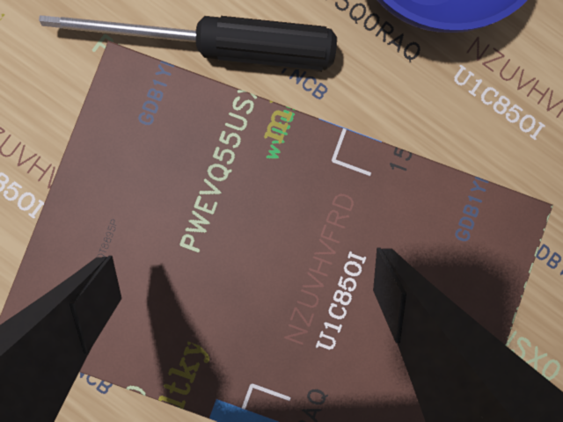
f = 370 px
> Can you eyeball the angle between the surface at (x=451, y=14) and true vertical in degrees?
51
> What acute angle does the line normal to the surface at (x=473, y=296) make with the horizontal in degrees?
90
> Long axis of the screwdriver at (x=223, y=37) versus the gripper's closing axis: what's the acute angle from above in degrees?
7
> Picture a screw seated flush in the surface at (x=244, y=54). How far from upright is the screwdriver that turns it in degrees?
69
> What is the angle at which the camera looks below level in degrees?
88
